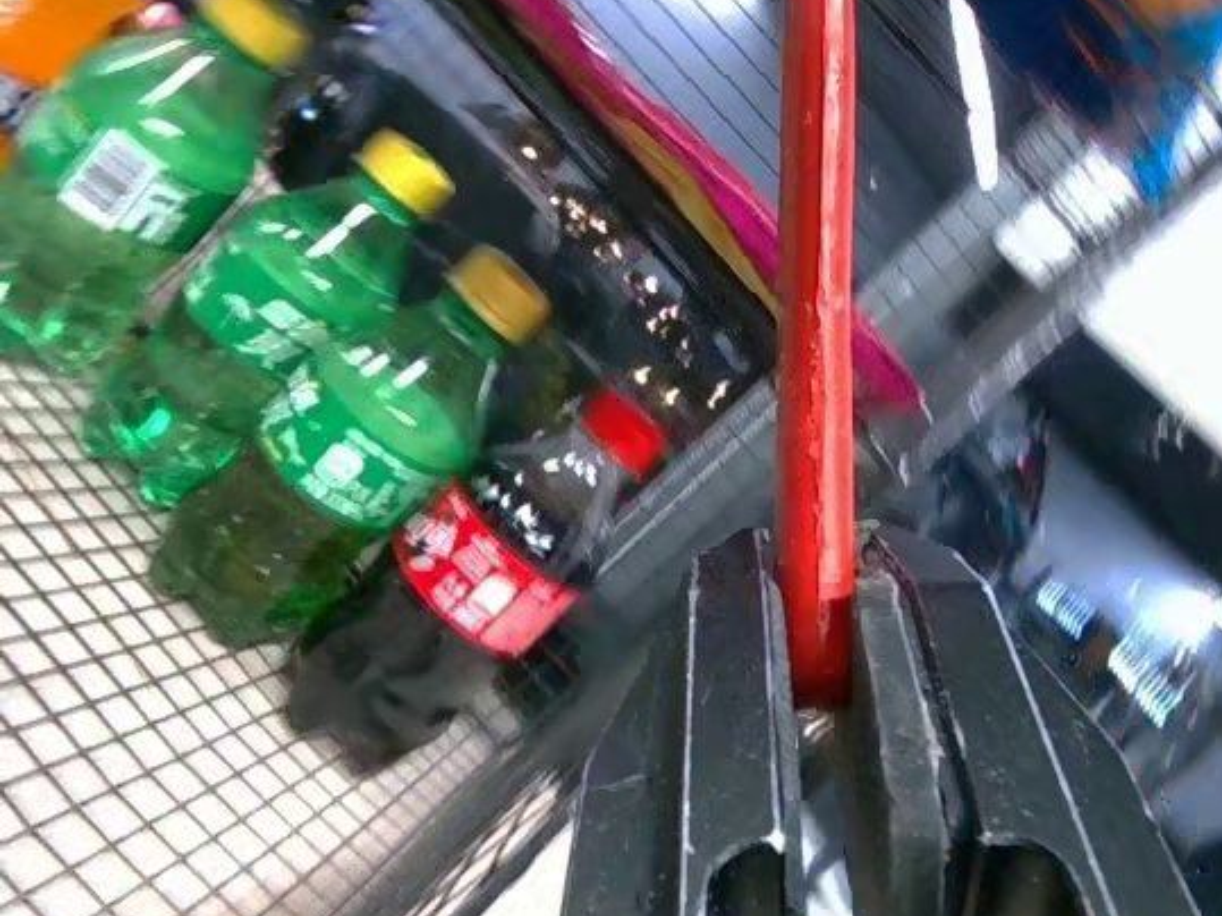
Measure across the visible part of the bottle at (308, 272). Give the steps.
Real size ≈ 15.8 cm
Edge pixels: (123, 458), (426, 155)
Size in pixels = sqrt((426 - 123)^2 + (458 - 155)^2) = 429 px
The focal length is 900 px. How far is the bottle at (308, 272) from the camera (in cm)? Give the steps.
Depth = focal length * real size / size in pixels = 900 * 15.8 / 429 = 33.1 cm
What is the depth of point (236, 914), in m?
0.236
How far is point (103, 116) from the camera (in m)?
0.284
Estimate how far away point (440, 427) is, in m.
0.297
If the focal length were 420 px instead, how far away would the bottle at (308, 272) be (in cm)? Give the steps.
Depth = focal length * real size / size in pixels = 420 * 15.8 / 429 = 15.5 cm
